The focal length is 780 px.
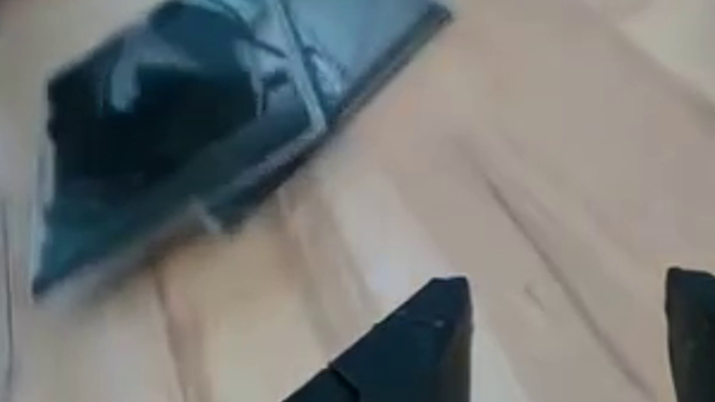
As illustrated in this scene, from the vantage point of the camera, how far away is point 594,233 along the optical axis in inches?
8.82

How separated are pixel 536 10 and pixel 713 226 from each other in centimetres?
12.1

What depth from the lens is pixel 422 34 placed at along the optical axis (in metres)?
0.304

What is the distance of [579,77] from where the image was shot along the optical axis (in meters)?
0.261

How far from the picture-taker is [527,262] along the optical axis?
23.1cm

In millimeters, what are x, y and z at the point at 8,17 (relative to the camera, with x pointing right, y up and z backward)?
(-218, 117, -529)

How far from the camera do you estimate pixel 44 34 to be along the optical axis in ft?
1.597

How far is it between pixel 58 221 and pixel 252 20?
0.373 ft

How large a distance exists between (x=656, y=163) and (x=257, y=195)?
15.0 centimetres

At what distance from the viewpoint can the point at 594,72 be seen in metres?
0.258

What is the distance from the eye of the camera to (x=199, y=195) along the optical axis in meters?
0.297

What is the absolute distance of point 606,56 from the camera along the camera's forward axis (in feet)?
0.851

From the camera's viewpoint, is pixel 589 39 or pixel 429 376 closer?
pixel 429 376

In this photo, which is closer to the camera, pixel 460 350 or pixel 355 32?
pixel 460 350

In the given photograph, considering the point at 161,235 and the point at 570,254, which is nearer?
the point at 570,254

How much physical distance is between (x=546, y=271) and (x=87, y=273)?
173 millimetres

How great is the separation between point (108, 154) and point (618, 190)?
0.701 feet

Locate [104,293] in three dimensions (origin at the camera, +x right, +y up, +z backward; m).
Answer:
(-0.095, -0.035, -0.321)

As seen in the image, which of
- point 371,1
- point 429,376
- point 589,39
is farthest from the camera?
point 371,1

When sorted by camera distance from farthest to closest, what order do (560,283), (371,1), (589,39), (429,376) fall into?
(371,1) > (589,39) > (560,283) > (429,376)

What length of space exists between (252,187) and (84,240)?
0.213 ft

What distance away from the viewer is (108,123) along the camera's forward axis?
356 millimetres

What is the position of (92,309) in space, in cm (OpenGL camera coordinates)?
(-9.9, -4.1, -31.9)
